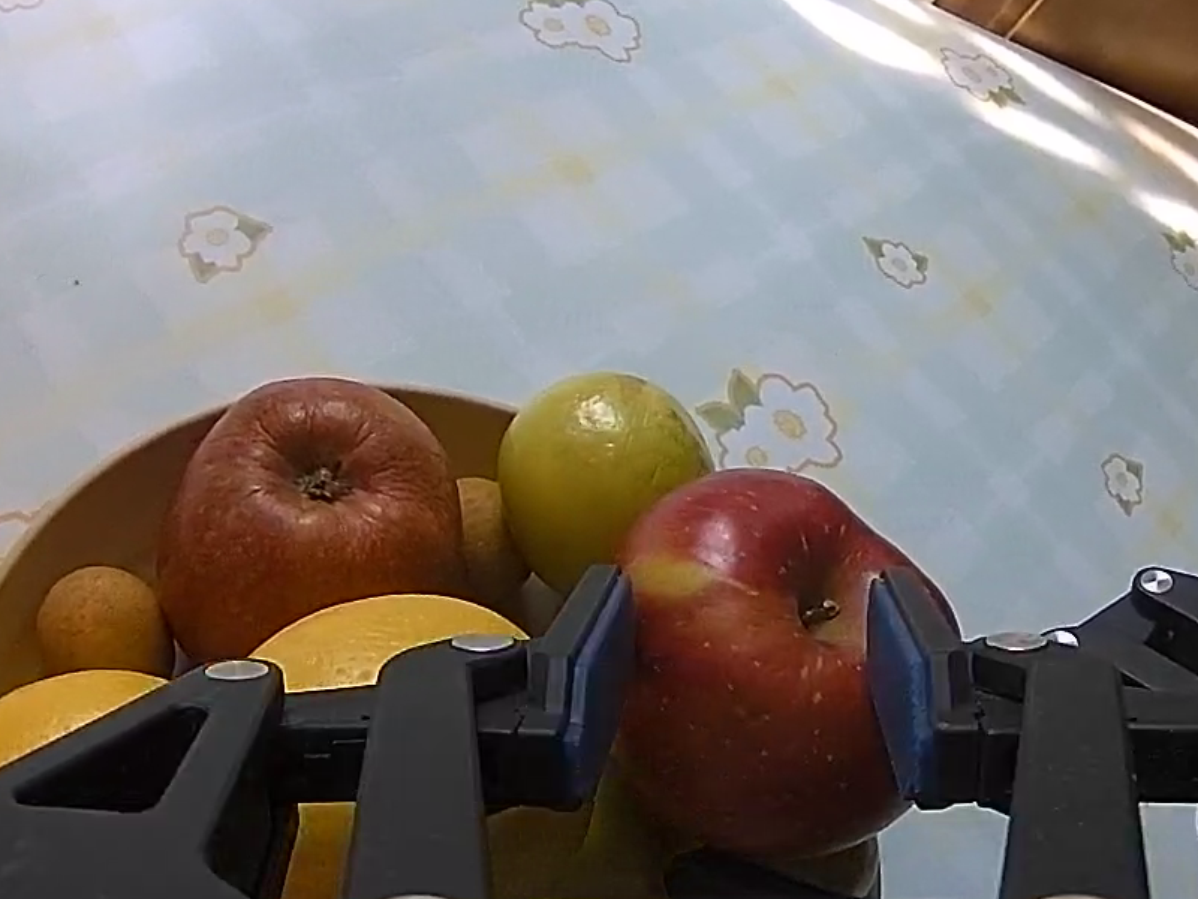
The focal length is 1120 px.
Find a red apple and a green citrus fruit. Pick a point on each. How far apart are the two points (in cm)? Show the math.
Red apple: pixel (752, 695), depth ≈ 14.9 cm
Green citrus fruit: pixel (602, 471), depth ≈ 21.5 cm
Offset across the image ≈ 3.7 cm
Depth offset = 21.5 − 14.9 = 6.6 cm
Total distance = √(offset across the image² + depth offset²) = √(3.7² + 6.6²) = 7.6 cm
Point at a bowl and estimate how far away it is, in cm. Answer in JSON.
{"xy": [3, 591], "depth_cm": 17.1}
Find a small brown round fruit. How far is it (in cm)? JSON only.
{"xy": [101, 621], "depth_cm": 17.4}
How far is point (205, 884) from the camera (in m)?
0.06
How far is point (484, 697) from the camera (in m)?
0.10
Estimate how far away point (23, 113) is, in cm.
25.3
